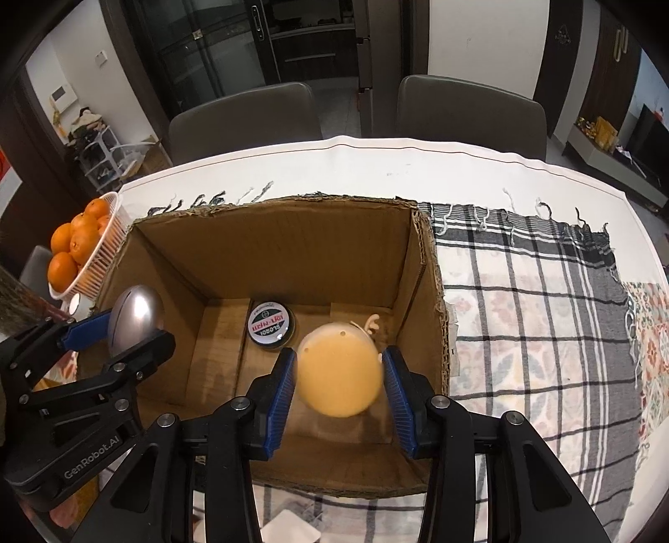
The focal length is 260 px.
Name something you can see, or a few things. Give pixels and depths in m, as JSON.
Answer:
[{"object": "black round tin", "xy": [271, 328], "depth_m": 0.244}, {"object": "checked cloth", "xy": [523, 313], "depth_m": 0.244}, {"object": "white-covered desk", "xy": [376, 163], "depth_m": 0.384}]

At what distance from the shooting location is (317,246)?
0.18 meters

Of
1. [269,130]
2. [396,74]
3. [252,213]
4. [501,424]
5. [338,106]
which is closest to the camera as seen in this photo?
[501,424]

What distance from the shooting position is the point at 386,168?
0.38 m

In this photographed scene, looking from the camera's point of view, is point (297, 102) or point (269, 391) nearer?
point (269, 391)

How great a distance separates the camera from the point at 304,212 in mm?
152

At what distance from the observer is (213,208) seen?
0.16 m

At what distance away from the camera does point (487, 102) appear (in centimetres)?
36.6

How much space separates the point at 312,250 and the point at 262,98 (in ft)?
1.40

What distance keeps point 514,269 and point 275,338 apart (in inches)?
11.53

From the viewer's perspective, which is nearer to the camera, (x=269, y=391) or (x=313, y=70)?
(x=269, y=391)

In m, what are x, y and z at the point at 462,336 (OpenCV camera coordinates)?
(0.129, 0.051, 0.243)

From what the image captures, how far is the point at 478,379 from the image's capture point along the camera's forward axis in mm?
221

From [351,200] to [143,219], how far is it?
0.559ft

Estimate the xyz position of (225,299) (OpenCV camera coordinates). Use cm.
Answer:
(-13.2, 1.3, 27.9)

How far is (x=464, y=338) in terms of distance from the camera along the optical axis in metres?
0.24

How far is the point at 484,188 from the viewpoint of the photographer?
34.2cm

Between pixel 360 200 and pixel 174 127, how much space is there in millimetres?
575
